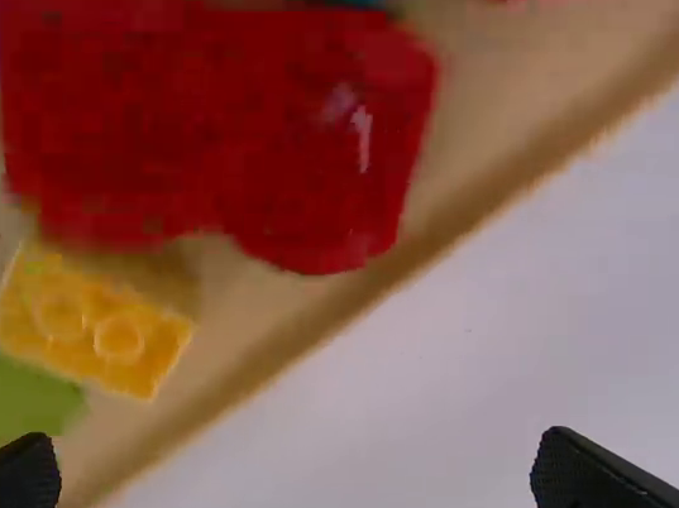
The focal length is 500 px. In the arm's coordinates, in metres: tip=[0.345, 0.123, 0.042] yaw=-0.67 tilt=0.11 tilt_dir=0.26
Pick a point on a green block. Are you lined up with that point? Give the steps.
Green block: pixel (0, 405)
Where the gripper would land: (283, 313)
Offset right in the picture: about -0.082 m
Offset up in the picture: about -0.016 m
Picture right, in the arm's axes = (cos(yaw), sin(yaw)) = (cos(-0.67), sin(-0.67)) = (0.784, -0.621)
Picture up, in the arm's axes = (-sin(yaw), cos(yaw)) = (0.621, 0.784)
Move = offset right * picture right + offset up * picture up = -0.082 * (0.784, -0.621) + (-0.016) * (0.621, 0.784) = (-0.074, 0.038) m
Target = tip + move = (0.345, 0.123) + (-0.074, 0.038) = (0.271, 0.161) m
Distance to move = sqrt((-0.074)^2 + 0.038^2) = 0.083 m
Lined up (within 0.02 m)? 0.083 >= 0.02, so no
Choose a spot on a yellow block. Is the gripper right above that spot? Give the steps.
Yellow block: pixel (89, 324)
Where the gripper would land: (283, 313)
Offset right in the picture: about -0.053 m
Offset up in the picture: about 0.008 m (measured parallel to the ground, though from here the point appears below the landing spot)
Picture right, in the arm's axes = (cos(yaw), sin(yaw)) = (cos(-0.67), sin(-0.67)) = (0.784, -0.621)
Picture up, in the arm's axes = (-sin(yaw), cos(yaw)) = (0.621, 0.784)
Move = offset right * picture right + offset up * picture up = -0.053 * (0.784, -0.621) + 0.008 * (0.621, 0.784) = (-0.037, 0.039) m
Target = tip + move = (0.345, 0.123) + (-0.037, 0.039) = (0.308, 0.162) m
Distance to move = sqrt((-0.037)^2 + 0.039^2) = 0.054 m
Lined up (within 0.02 m)? 0.054 >= 0.02, so no
